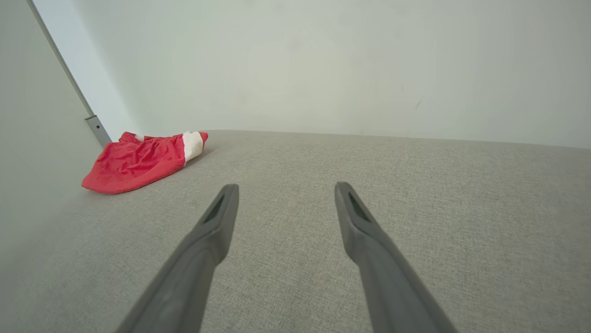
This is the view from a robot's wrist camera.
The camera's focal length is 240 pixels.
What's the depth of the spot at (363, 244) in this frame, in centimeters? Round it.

Approx. 8 centimeters.

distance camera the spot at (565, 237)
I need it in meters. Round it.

Approx. 0.16 meters.

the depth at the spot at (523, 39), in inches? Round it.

Approx. 15 inches.

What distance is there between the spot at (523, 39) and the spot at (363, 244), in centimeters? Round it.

Approx. 52 centimeters.

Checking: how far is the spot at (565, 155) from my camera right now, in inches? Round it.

Approx. 10 inches.

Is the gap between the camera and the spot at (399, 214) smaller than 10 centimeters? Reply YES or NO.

NO.

